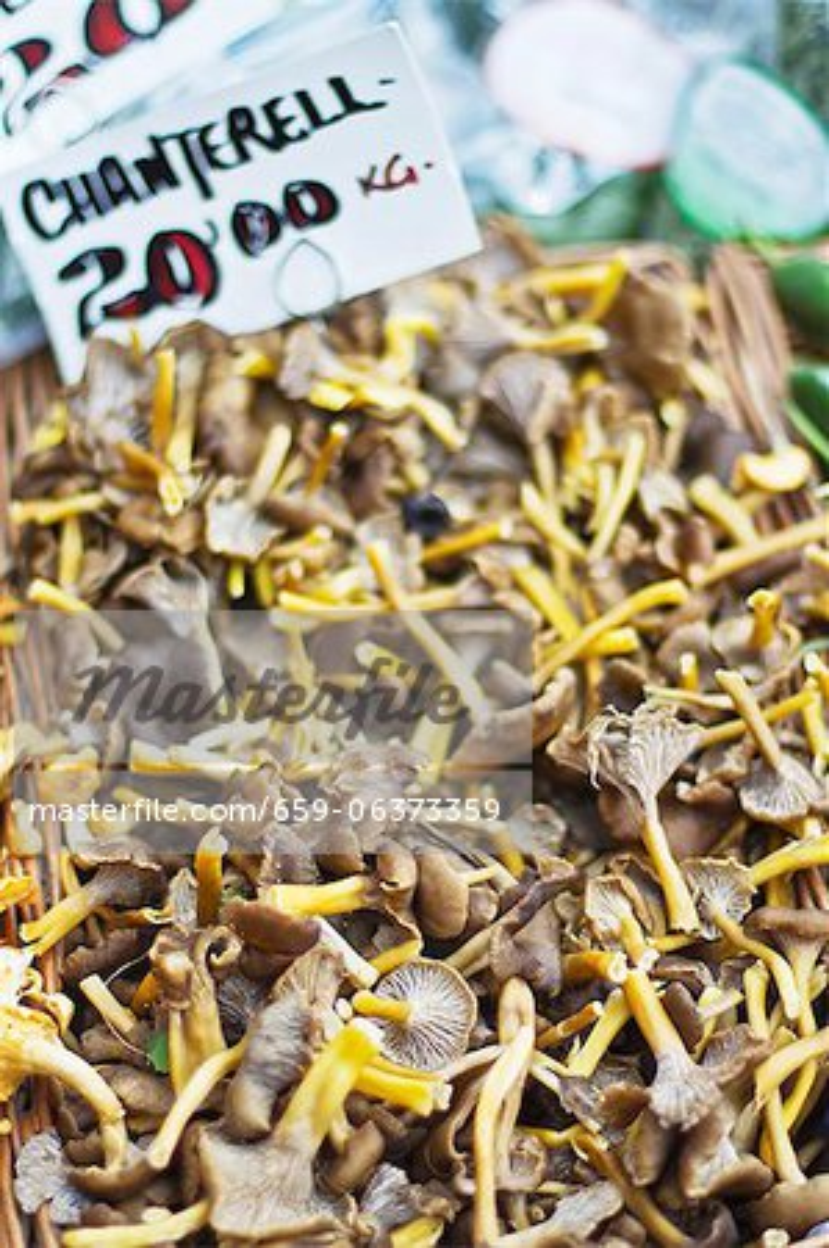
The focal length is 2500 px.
What's the grasp width for the chanterelle mushroom at 644,777?
Answer:
3.1 cm
Along the viewing direction, how far away is the chanterelle mushroom at 644,777?
Answer:
73.0 cm
Can you estimate how long the chanterelle mushroom at 644,777 is?
Answer:
6.5 cm
